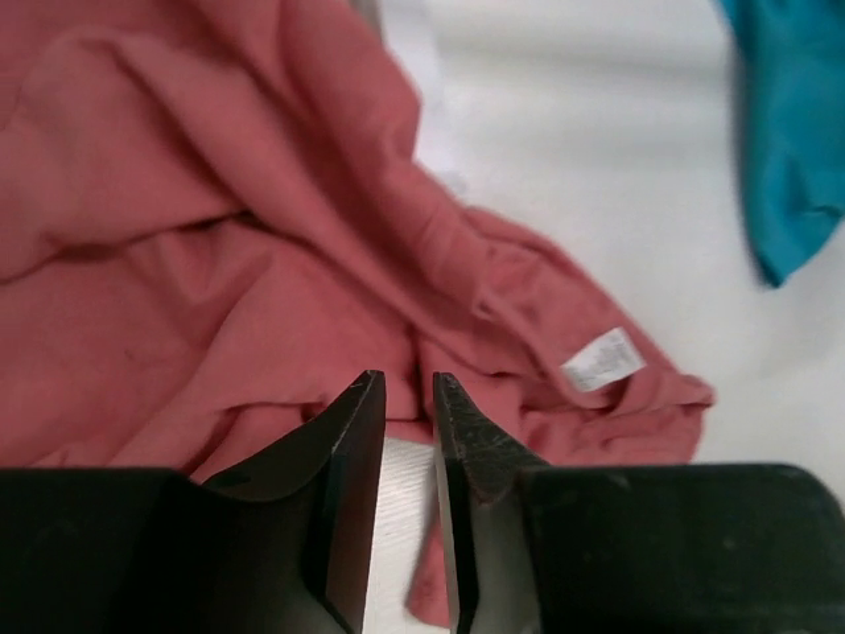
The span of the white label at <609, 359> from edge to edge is 33 mm.
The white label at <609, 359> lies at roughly 247 mm from the camera.
